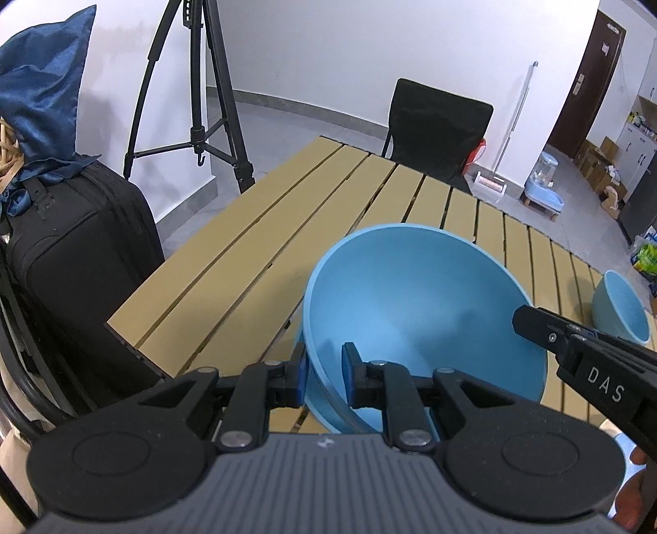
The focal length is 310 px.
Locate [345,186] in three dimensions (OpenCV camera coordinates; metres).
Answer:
(0.030, -0.148, 0.491)

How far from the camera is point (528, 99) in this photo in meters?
1.183

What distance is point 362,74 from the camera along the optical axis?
1.530 meters

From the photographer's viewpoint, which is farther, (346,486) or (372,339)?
(372,339)

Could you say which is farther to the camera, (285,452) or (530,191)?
(530,191)

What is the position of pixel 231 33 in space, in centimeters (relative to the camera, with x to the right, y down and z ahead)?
(-67.0, -169.6, 157.1)

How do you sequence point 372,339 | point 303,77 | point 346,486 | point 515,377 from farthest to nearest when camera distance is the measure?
point 303,77 > point 372,339 > point 515,377 > point 346,486

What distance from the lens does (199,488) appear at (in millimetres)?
41

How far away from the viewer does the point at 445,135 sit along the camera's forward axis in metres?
0.889

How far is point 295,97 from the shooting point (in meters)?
1.817

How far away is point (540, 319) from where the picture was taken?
14.2cm

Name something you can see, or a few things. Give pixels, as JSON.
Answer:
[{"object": "blue satin cloth", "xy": [39, 82]}]

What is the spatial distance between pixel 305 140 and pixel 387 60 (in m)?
0.683

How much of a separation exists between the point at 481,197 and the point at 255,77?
5.534 feet

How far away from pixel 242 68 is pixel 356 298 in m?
2.246

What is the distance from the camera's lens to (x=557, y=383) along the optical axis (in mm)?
298

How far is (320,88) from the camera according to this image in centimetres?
170.6

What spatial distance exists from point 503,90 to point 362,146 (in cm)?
90.1
